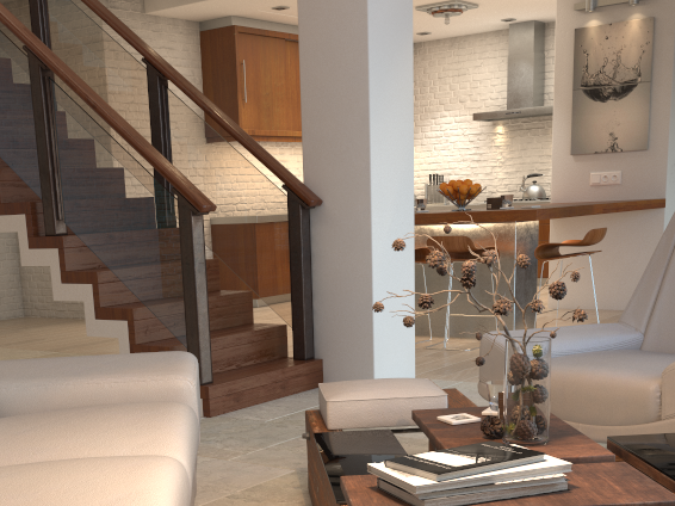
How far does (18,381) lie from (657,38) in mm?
7027

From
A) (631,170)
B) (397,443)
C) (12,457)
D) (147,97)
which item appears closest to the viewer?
(12,457)

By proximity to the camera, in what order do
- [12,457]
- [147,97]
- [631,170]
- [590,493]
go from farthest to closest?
[631,170] → [147,97] → [12,457] → [590,493]

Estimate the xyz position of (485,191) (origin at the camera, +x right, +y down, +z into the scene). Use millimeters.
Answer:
(1756, -684, 13092)

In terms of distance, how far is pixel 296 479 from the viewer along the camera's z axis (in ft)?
13.0

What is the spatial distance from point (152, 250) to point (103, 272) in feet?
1.28

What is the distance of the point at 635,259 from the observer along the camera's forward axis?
9.30 m

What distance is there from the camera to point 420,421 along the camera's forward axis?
313 centimetres

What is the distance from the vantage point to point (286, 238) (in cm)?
606

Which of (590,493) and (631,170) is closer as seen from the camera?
(590,493)

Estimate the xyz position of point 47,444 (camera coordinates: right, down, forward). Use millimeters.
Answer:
(-811, 520, 2826)

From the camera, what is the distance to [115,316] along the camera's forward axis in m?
5.56

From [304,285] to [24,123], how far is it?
5.83 ft

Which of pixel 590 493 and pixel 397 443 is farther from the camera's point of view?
pixel 397 443

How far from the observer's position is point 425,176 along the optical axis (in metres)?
13.6

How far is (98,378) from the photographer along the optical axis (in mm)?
3525

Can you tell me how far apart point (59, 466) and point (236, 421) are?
2.63 m

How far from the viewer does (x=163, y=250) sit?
539cm

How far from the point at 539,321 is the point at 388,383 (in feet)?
17.7

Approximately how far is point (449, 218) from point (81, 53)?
104 inches

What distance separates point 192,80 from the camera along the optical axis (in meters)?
11.0

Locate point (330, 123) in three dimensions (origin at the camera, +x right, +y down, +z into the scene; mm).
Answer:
(-43, -672, 5919)

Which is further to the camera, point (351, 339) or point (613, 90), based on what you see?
point (613, 90)
